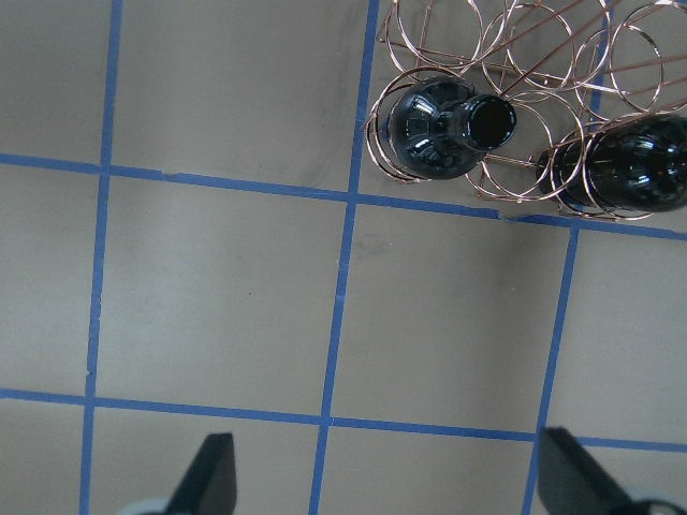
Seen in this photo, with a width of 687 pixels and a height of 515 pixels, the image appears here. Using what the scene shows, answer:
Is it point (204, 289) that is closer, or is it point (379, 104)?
point (379, 104)

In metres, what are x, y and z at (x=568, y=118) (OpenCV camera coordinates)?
(0.225, -0.142, 0.501)

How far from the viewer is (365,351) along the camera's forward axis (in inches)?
20.56

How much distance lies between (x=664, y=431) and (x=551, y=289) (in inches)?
8.52

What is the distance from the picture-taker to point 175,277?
501mm

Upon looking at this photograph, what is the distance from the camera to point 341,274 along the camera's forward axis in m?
0.510

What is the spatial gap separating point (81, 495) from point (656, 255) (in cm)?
65.8

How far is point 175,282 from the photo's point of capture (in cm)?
50.2

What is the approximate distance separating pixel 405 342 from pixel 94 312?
1.040 ft

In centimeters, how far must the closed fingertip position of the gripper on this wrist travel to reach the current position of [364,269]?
35.4

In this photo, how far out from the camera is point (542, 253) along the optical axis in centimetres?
51.9

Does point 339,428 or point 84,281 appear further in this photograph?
point 339,428

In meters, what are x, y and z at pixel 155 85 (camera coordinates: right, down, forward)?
(-0.181, -0.167, 0.475)

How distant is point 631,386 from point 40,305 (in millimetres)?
628

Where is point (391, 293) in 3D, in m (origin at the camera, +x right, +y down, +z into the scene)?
(0.048, 0.035, 0.516)

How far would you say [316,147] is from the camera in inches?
19.35

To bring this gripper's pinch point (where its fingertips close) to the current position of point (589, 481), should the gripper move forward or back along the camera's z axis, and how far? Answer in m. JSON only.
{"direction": "back", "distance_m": 0.046}

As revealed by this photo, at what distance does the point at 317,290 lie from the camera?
51.1cm

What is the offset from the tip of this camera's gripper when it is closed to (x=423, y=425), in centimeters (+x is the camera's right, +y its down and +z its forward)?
(7.2, 12.0, 37.6)

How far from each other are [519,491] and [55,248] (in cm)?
55.4

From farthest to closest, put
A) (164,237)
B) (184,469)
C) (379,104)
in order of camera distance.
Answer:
(184,469) > (164,237) > (379,104)

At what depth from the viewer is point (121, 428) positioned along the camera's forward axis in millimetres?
517

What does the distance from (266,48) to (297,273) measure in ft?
0.719

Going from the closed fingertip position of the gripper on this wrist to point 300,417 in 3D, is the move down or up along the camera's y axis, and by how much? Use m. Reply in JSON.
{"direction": "down", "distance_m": 0.110}

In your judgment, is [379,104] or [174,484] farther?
[174,484]

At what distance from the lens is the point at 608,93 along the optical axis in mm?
502

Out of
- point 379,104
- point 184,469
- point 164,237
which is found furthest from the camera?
point 184,469
